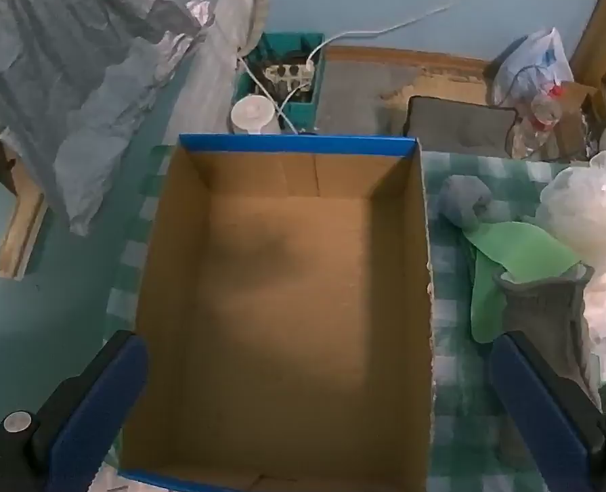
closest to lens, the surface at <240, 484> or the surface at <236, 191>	The surface at <240, 484>.
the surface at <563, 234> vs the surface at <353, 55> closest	The surface at <563, 234>.
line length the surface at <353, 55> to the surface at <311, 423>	53.4 in.
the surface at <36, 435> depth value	2.6 in.
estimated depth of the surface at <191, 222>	16.0 in.
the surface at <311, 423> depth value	14.3 in.
